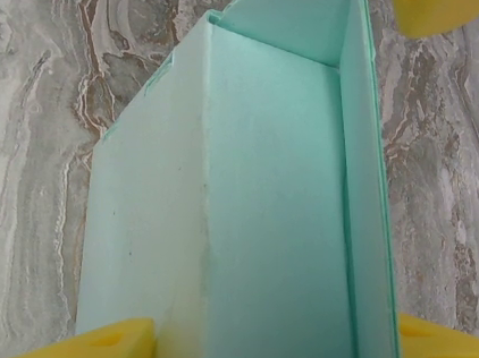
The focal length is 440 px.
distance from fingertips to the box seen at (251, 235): 26mm.
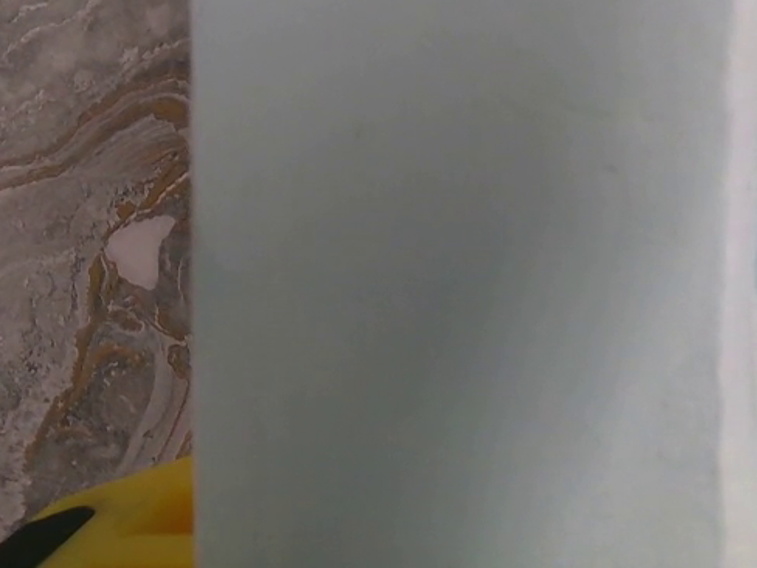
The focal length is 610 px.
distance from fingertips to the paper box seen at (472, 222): 64mm.
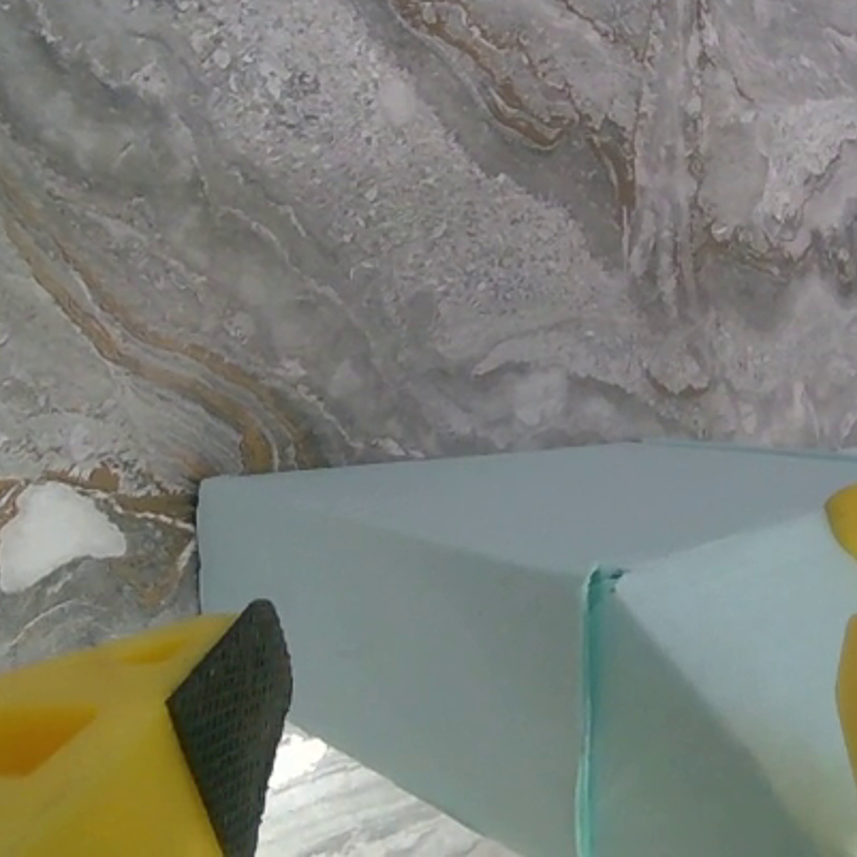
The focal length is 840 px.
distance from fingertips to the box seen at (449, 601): 34mm.
